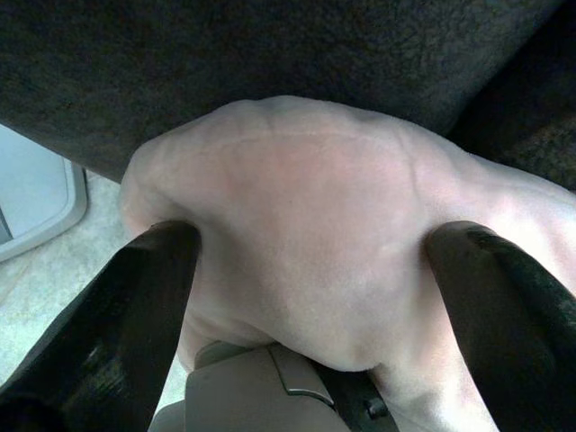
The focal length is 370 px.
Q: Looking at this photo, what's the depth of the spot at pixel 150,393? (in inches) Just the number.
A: 2.9
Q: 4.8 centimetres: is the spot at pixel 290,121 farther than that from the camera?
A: Yes.
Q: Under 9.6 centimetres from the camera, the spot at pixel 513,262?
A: Yes.
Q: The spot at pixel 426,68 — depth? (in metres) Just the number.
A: 0.117
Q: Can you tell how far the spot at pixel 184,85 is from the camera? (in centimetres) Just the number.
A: 12.0
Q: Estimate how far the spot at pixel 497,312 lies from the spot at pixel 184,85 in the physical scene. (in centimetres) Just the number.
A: 10.9
